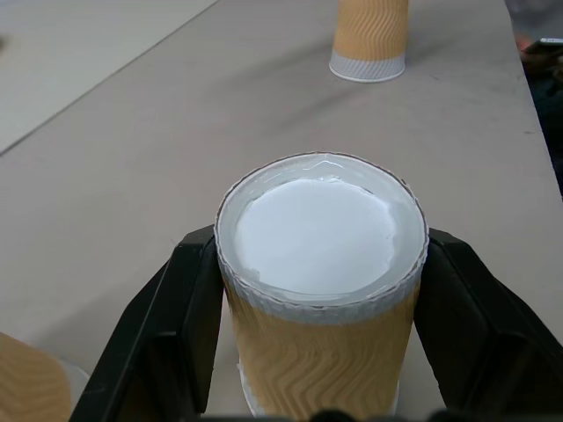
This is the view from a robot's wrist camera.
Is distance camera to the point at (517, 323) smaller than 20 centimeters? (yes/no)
yes
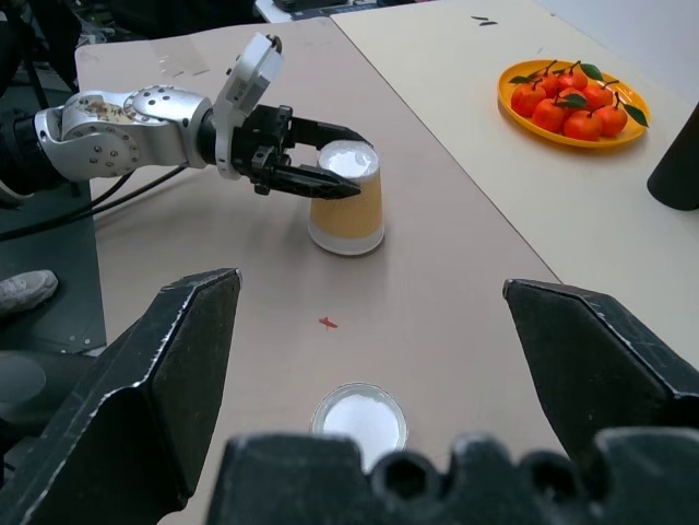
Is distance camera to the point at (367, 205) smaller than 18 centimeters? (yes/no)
no
